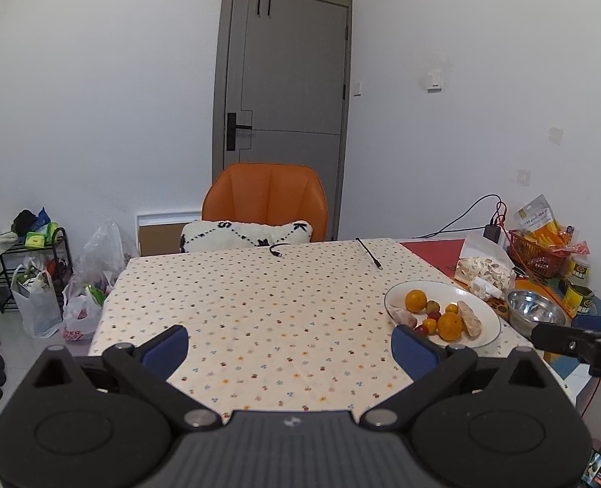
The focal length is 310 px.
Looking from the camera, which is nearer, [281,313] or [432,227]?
[281,313]

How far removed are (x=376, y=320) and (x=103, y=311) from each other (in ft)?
1.52

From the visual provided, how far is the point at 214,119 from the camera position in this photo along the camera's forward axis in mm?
1681

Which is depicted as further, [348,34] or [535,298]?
[348,34]

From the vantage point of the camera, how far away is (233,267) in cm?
64.3

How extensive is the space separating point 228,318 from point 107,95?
5.542ft

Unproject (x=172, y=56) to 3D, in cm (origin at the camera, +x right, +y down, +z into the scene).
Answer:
(-73.8, -111.0, 145.4)

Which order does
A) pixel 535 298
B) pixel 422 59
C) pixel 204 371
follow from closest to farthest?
pixel 204 371, pixel 535 298, pixel 422 59

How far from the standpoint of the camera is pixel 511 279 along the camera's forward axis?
55.8 cm

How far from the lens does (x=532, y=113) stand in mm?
759

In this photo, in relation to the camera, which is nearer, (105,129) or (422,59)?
(422,59)

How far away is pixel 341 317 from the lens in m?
0.49

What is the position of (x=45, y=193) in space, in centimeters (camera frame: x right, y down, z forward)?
(-157.8, -33.2, 141.4)

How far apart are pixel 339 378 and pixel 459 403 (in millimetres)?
330

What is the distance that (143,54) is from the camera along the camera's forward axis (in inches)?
54.37

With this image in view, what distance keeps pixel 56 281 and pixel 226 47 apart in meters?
1.75

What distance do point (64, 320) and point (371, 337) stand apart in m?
1.60

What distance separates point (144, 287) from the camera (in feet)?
1.74

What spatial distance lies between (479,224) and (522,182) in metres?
0.26

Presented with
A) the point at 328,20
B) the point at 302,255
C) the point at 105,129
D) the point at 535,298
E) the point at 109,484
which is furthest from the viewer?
the point at 328,20

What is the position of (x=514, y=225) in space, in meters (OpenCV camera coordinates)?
(0.748, -0.069, 0.888)

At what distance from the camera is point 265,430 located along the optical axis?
54 mm

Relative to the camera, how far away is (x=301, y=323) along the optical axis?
1.546ft
